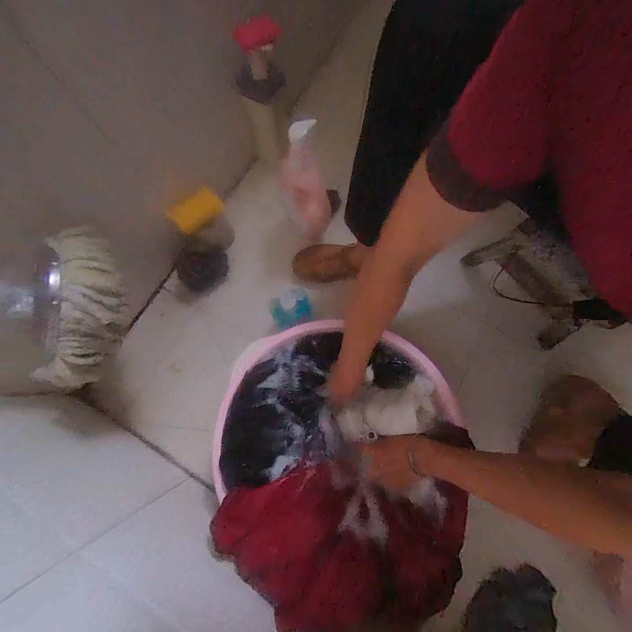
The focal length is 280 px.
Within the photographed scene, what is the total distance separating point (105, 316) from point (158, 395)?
319 mm

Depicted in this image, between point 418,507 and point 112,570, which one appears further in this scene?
point 418,507

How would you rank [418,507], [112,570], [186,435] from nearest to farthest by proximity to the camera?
1. [112,570]
2. [418,507]
3. [186,435]

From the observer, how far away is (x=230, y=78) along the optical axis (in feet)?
1.859

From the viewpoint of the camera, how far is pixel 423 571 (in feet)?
1.319

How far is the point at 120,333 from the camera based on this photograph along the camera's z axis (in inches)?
15.85

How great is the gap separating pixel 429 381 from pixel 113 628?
466 mm

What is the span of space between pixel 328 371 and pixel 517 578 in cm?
49.7

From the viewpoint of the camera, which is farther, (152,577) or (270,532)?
(270,532)

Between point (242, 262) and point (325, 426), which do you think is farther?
point (242, 262)

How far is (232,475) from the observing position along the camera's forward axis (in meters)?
0.410

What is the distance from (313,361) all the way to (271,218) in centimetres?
39.9

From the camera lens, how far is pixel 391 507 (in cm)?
42.8

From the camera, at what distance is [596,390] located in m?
0.517

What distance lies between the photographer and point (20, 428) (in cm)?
44.4

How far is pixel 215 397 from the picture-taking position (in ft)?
2.045

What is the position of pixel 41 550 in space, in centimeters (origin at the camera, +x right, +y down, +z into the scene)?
(-28.5, 24.3, 29.4)

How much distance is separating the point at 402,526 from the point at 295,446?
0.191 m

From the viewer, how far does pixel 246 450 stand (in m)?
0.428

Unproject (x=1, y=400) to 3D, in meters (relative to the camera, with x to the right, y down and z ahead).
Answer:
(-0.518, 0.140, 0.467)

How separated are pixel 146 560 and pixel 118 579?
0.146 ft

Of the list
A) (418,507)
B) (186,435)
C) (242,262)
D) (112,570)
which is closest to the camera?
(112,570)

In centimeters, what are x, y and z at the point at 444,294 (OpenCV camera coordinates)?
(29.9, -5.0, 66.0)
